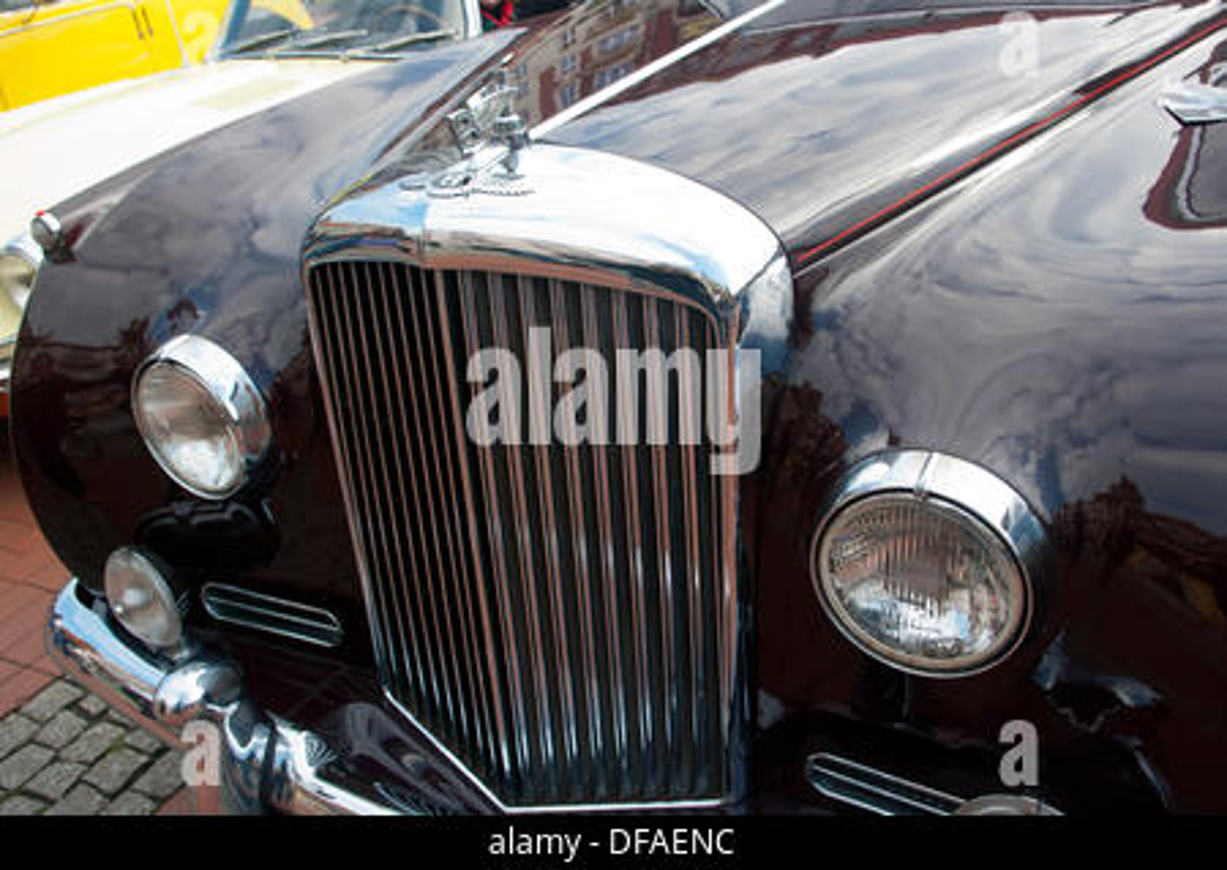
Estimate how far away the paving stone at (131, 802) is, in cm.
242.6
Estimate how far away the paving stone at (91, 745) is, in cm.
263.3
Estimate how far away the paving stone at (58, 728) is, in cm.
268.4
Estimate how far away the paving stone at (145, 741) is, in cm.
261.7
